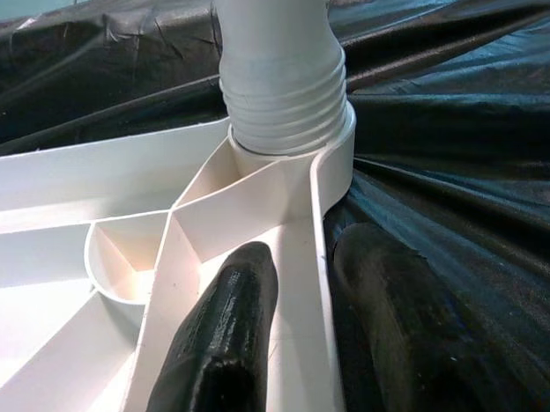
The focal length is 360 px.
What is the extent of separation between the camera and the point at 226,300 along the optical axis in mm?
69

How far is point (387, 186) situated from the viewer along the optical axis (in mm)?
170

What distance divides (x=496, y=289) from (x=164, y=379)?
11.6 cm

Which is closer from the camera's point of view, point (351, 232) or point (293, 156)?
point (351, 232)

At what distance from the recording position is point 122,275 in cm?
16.2

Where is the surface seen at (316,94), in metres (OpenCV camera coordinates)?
(0.016, -0.041, 0.133)

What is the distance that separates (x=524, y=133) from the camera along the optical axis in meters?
0.171

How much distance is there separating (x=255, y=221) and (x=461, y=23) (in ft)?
0.629

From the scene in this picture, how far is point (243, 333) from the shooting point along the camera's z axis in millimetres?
63

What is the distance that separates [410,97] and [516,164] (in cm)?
6.2

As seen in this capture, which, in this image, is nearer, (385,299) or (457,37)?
(385,299)

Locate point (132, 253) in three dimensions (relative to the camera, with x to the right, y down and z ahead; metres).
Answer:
(-0.066, 0.022, 0.167)

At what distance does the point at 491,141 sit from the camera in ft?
0.566

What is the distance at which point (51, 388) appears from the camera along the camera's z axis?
11.9 centimetres

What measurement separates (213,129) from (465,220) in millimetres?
130

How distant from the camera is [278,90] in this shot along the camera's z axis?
5.15 inches

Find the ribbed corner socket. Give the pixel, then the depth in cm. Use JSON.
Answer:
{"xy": [286, 100], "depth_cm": 13.3}

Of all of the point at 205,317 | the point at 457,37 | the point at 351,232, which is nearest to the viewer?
the point at 205,317
